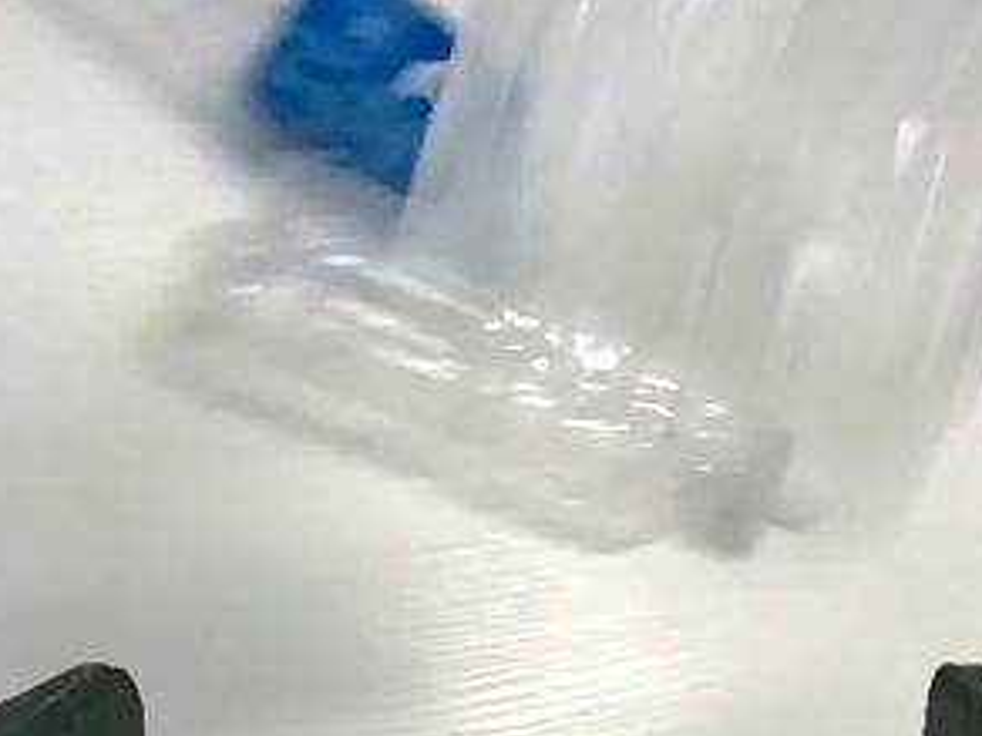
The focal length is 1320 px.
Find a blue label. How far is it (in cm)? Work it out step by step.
Location: (341, 62)
Endpoints: (279, 27), (431, 98)
Size in pixels = sqrt((431 - 279)^2 + (98 - 27)^2) = 168 px
Physical size ≈ 5.3 cm
Distance = focal length * physical size / size in pixels = 1320 * 5.3 / 168 = 41.6 cm
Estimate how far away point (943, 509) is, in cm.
53.4
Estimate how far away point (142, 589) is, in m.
0.394
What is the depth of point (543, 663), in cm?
44.2
